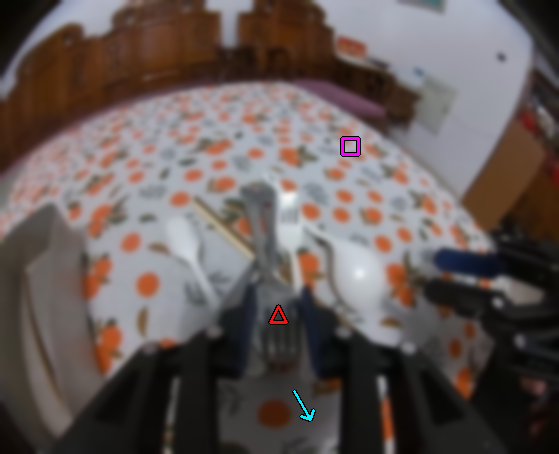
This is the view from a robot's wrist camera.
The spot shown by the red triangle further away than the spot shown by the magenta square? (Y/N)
N
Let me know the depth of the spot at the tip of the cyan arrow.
Depth: 10.3 centimetres.
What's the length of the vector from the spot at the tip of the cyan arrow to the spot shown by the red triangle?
Best guess: 8.0 centimetres.
